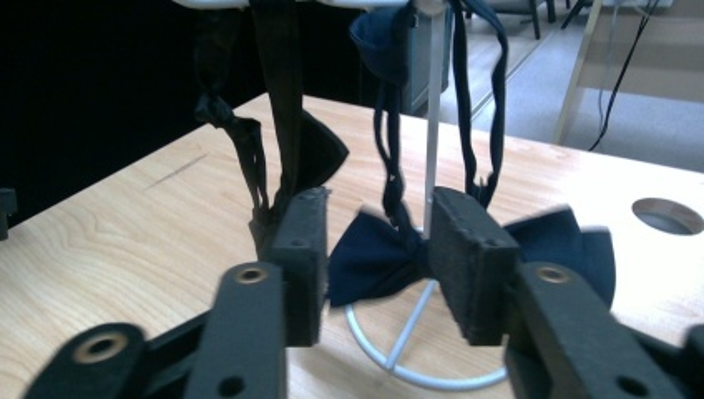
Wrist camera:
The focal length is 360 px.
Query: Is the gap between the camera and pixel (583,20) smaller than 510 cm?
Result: Yep
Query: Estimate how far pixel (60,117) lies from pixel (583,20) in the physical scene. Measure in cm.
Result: 374.6 cm
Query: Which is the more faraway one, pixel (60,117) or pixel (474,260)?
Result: Pixel (60,117)
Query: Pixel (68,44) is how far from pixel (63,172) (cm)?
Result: 30.0 cm
